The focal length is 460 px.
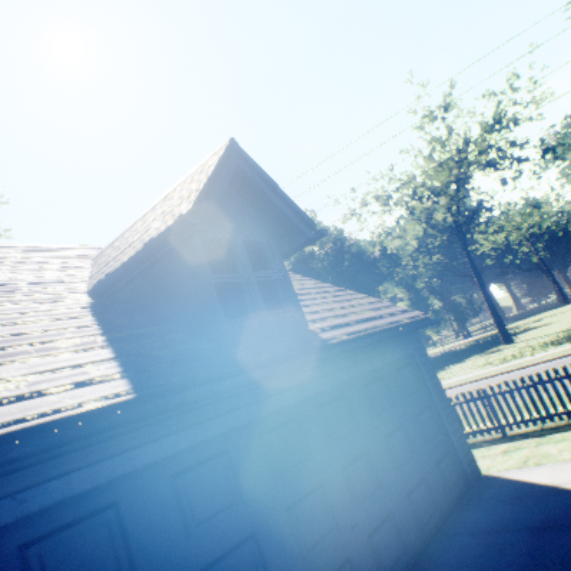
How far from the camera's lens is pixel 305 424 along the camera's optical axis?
6485 mm

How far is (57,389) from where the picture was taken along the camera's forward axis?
3967 mm

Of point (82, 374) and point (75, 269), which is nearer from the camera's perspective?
point (82, 374)

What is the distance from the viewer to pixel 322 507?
19.9 ft

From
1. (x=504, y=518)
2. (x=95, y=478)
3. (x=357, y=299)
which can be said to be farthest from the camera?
(x=357, y=299)

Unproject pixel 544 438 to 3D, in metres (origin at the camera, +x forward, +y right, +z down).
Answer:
(11.34, 5.88, 3.53)

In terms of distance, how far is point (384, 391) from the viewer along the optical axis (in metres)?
8.63

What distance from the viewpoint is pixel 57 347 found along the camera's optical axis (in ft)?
15.9

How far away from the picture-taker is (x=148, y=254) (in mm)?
6001

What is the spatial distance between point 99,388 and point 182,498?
140 cm

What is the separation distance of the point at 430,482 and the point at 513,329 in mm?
57786

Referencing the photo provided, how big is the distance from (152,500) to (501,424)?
11067 millimetres

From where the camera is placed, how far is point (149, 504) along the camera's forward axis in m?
4.20

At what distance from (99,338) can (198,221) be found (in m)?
1.89

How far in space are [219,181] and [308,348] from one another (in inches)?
110

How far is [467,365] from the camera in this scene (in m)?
35.2

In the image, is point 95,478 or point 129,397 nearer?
point 95,478

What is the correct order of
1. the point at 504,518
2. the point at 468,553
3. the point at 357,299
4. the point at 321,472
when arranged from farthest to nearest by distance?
the point at 357,299
the point at 504,518
the point at 468,553
the point at 321,472

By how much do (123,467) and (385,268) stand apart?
6811 centimetres

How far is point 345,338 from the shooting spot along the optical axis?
772cm

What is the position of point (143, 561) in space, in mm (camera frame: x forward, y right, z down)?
(3943, -1263, 2439)

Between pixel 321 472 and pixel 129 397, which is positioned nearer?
pixel 129 397

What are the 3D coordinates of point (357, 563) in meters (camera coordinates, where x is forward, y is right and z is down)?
(6.13, 0.89, 3.61)
